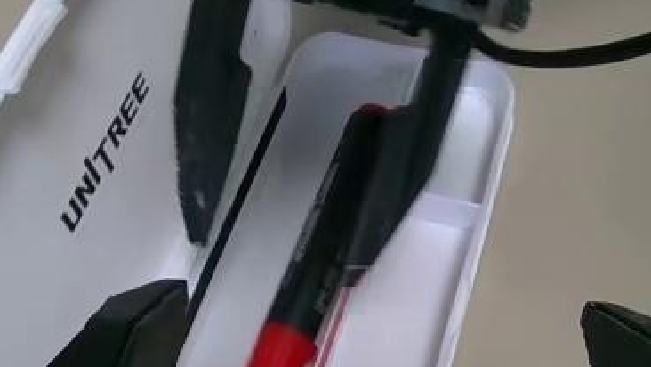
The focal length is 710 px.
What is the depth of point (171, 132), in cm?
22.5
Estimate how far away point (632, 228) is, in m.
0.25
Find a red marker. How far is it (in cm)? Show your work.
Pixel: (281, 353)
Opposite edges: (291, 261), (340, 281)
Apparent size = √((340 − 291)² + (281 − 261)²) = 53 px
True size ≈ 1.7 cm
Depth = focal length × true size ÷ apparent size = 710 × 1.7 ÷ 53 = 22.8 cm
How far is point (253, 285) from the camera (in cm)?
23.7
